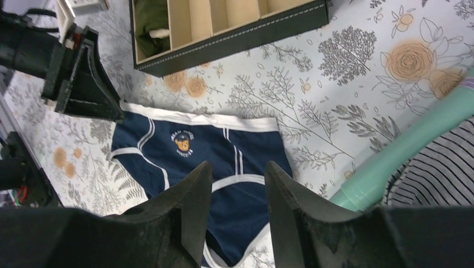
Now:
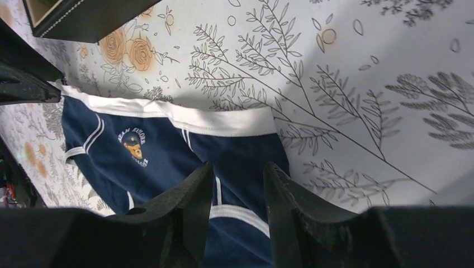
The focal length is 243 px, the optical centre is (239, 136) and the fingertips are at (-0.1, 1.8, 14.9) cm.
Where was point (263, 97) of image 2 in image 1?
[272, 114]
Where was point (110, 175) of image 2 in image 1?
[159, 162]
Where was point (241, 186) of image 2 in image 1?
[258, 160]
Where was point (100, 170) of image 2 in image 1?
[149, 160]
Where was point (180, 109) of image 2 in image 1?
[223, 116]
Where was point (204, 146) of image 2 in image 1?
[237, 136]
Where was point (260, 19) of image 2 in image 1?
[274, 76]
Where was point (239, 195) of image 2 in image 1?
[257, 163]
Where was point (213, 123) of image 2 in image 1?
[244, 124]
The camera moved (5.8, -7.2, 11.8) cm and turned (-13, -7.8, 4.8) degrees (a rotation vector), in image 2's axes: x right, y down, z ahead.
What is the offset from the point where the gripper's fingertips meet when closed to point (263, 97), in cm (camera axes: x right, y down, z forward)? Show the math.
In image 1: (272, 114)
Lens distortion: small
With the camera's turn undone = (272, 114) rotated by (13, 7.8, -4.8) degrees = (305, 50)
Shift in y = 50 - 97 = -47 px
Pixels from centre = 50 - 136 = -86 px
Depth = (focal length * move down - pixels from centre * move ahead) / shift = (243 * (-7.2) - (-86) * 11.8) / (-47) = (-1749.6 - (-1014.8)) / (-47) = -734.8 / (-47) = 15.6 cm
Right of the camera = (x - centre x) * depth / focal length = (263 - 239) * 15.6 / 243 = 1.5 cm
Down from the camera = (y - centre y) * depth / focal length = (97 - 136) * 15.6 / 243 = -2.5 cm
Offset = (right, down, depth) - fingertips = (1.5, -2.5, 15.6) - (-0.1, 1.8, 14.9) = (1.6, -4.3, 0.7) cm
Between the fingers? no
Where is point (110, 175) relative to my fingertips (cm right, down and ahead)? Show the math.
In image 1: (159, 162)
Lens distortion: small
With the camera's turn undone = (159, 162) rotated by (13, 7.8, -4.8) degrees = (195, 112)
Shift in x = 195 - 110 = 85 px
Pixels from centre = 195 - 239 = -44 px
Depth = (focal length * move right - pixels from centre * move ahead) / shift = (243 * 5.8 - (-44) * 11.8) / 85 = (1409.4 - (-519.2)) / 85 = 1928.6 / 85 = 22.7 cm
Right of the camera: about -12.2 cm
Down from the camera: about 3.6 cm
Offset = (right, down, depth) - fingertips = (-12.2, 3.6, 22.7) - (-0.1, 1.8, 14.9) = (-12.1, 1.8, 7.8) cm
Between the fingers? no
